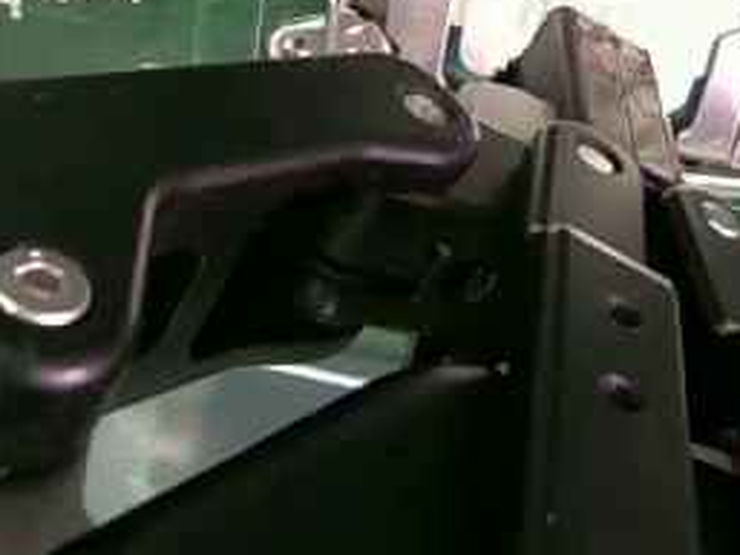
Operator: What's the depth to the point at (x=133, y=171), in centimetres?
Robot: 9 centimeters
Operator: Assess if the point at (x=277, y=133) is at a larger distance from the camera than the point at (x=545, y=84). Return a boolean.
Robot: False
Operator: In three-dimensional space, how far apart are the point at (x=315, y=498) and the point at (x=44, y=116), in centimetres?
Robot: 4 centimeters
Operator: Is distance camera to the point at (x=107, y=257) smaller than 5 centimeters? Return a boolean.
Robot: False
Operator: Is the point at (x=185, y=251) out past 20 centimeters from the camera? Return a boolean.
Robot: False
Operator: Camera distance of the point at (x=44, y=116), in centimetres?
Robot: 9 centimeters
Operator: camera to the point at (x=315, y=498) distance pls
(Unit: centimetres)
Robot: 8 centimeters
